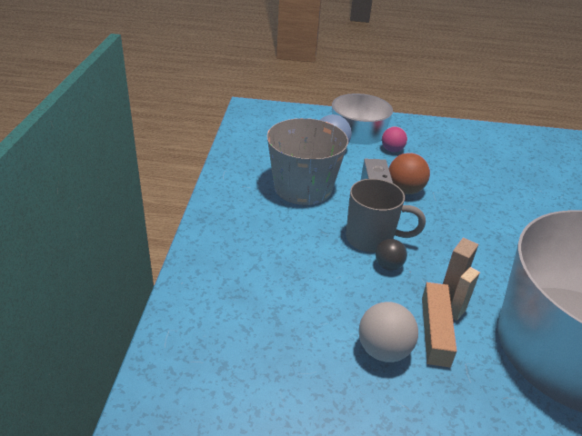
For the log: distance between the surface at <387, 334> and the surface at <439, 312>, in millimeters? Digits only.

99

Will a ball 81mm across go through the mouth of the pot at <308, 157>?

Yes

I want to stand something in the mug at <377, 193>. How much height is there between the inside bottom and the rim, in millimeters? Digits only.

74

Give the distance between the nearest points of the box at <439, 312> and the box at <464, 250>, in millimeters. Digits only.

4

